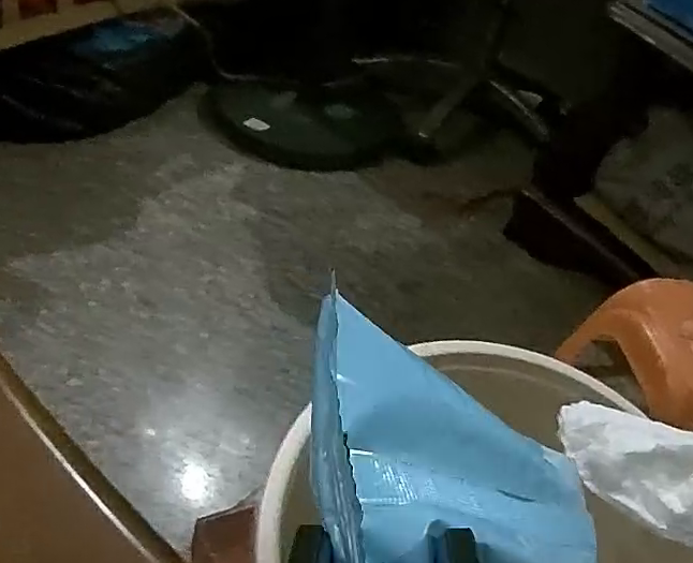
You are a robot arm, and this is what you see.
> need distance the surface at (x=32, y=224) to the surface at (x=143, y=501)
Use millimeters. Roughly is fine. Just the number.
468
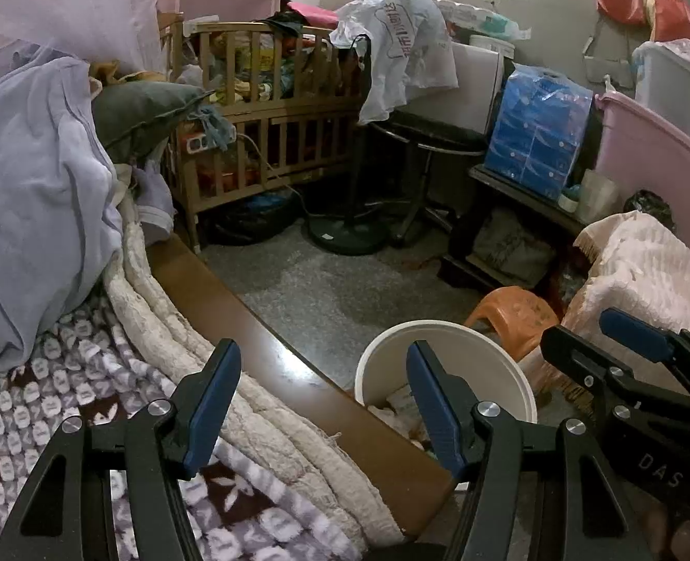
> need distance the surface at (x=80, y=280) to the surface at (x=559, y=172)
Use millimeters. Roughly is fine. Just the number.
1093
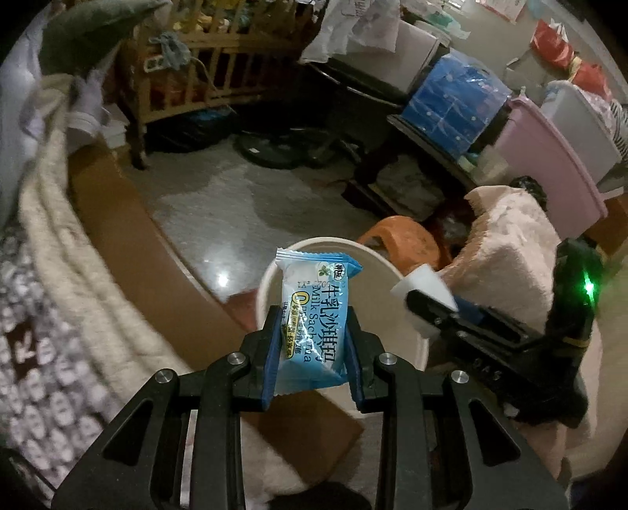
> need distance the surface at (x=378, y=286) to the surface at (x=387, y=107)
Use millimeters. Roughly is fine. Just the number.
787
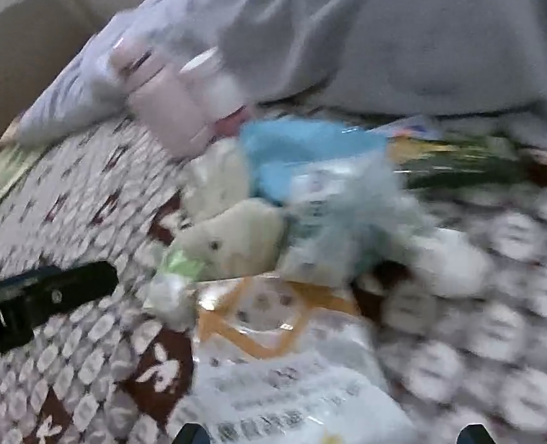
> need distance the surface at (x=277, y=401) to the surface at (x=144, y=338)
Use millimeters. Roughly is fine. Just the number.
142
